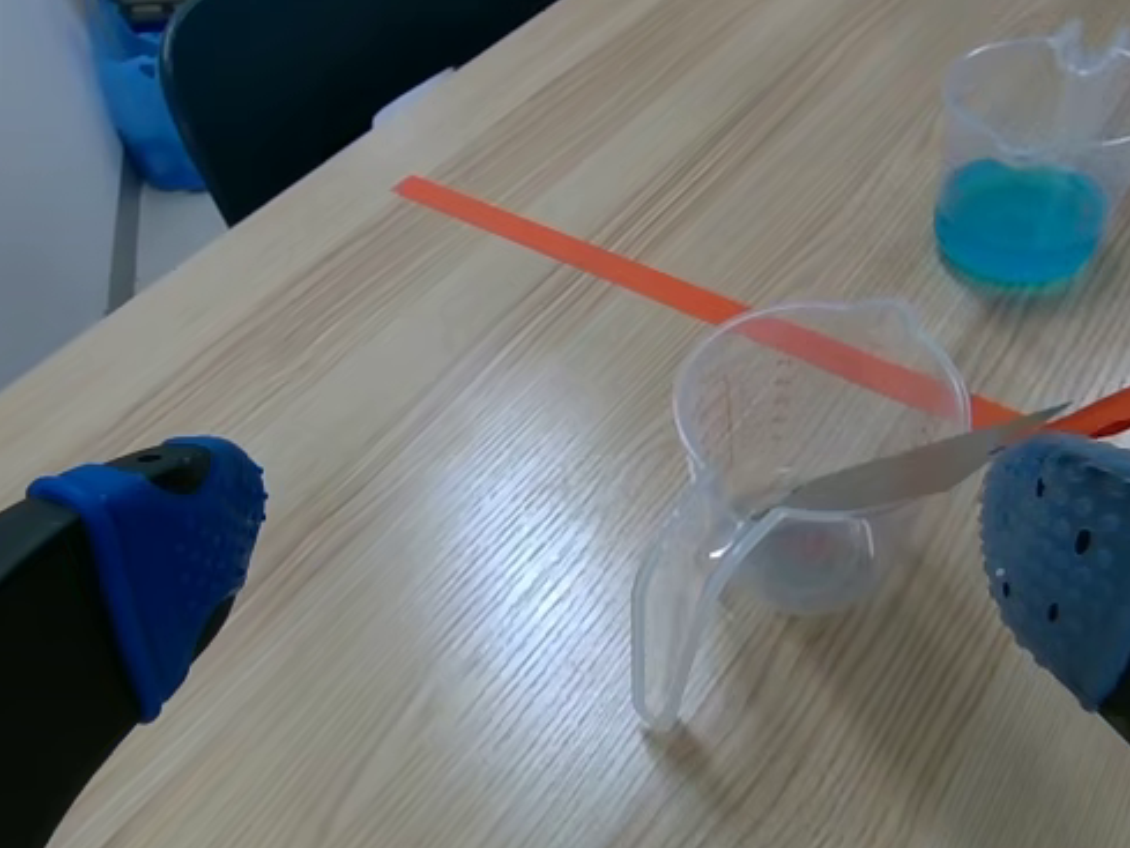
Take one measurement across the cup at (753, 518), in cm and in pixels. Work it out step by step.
True size ≈ 16.7 cm
Edge pixels: (640, 714), (880, 300)
Apparent size = √((880 - 640)² + (714 - 300)²) = 479 px
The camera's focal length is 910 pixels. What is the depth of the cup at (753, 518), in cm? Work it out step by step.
Distance = focal length × true size / apparent size = 910 × 16.7 / 479 = 31.7 cm
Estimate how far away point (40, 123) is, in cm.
151.1
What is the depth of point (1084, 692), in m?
0.091
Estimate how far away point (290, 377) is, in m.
0.461
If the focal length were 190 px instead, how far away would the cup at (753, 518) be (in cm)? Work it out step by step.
Distance = focal length × true size / apparent size = 190 × 16.7 / 479 = 6.6 cm
